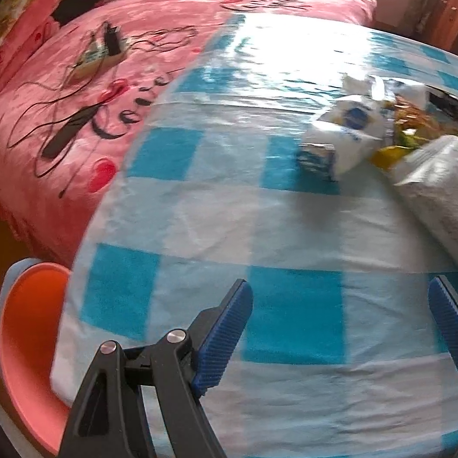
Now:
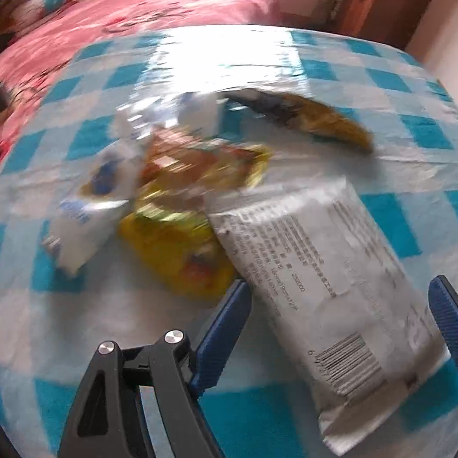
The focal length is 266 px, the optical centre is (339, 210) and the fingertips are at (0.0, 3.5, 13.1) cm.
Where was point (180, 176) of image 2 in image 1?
[432, 132]
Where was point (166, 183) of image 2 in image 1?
[424, 133]
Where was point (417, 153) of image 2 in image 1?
out of view
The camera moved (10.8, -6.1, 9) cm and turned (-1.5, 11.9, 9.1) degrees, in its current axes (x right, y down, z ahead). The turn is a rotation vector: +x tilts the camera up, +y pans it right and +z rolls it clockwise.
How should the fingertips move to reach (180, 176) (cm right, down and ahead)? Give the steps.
Same point in image 1: (432, 132)
Lens distortion: too large to triangulate
Depth ≈ 12.6 cm
Right of the camera ≈ -8.7 cm
Down from the camera ≈ -1.9 cm
From the fingertips = (right, down, depth) - fingertips = (-8.7, -1.9, 12.6) - (0.0, 3.5, 13.1) = (-8.7, -5.4, -0.5) cm
Between the fingers? no
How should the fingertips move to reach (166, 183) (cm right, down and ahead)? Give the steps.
Same point in image 1: (424, 133)
Lens distortion: too large to triangulate
Depth ≈ 12.1 cm
Right of the camera ≈ -9.4 cm
Down from the camera ≈ -1.5 cm
From the fingertips = (right, down, depth) - fingertips = (-9.4, -1.5, 12.1) - (0.0, 3.5, 13.1) = (-9.4, -5.0, -1.0) cm
Between the fingers? no
